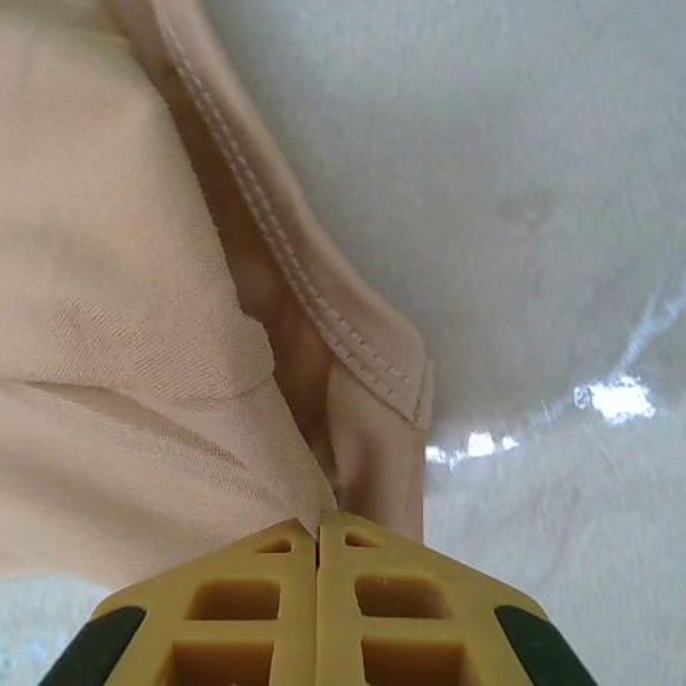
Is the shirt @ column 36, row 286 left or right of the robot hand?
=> For the shirt @ column 36, row 286, it's left.
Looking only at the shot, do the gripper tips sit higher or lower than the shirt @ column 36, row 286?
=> The gripper tips are lower in the shot.
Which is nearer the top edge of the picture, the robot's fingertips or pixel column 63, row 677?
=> The robot's fingertips are nearer the top of the picture than pixel column 63, row 677.
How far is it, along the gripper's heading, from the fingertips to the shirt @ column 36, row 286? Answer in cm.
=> Close to 3.7 cm.
